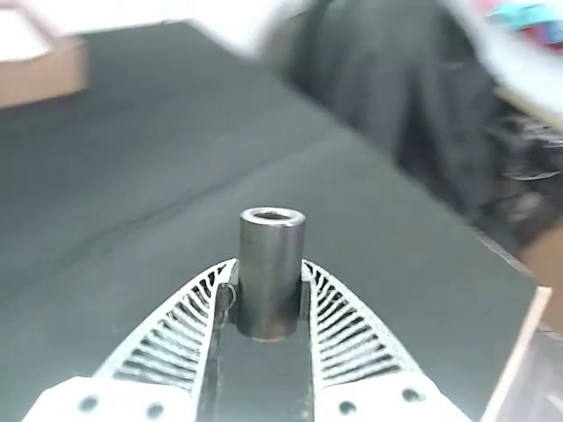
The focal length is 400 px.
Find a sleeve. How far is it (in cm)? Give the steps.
Position in the image: (274, 242)
Endpoints: (262, 340), (273, 207)
Span in pixels = sqrt((273 - 262)^2 + (340 - 207)^2) = 133 px
True span: about 4.1 cm
Depth = focal length * true span / span in pixels = 400 * 4.1 / 133 = 12.3 cm
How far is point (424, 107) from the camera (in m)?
0.697
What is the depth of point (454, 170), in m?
0.772
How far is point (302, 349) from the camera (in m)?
0.321
